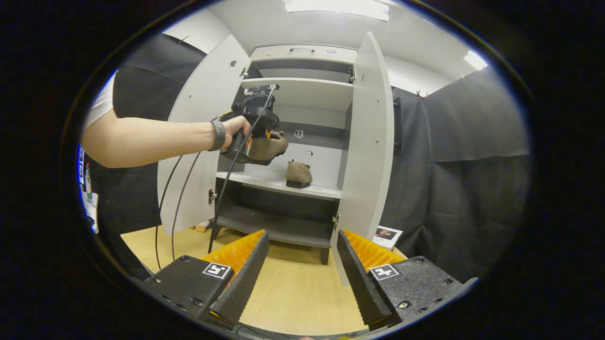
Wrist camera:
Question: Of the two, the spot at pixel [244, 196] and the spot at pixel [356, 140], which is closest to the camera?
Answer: spot at pixel [356, 140]

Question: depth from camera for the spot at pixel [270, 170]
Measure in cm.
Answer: 76.6

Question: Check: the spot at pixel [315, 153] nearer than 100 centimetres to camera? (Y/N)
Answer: Y

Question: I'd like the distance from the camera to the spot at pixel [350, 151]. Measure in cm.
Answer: 43.5

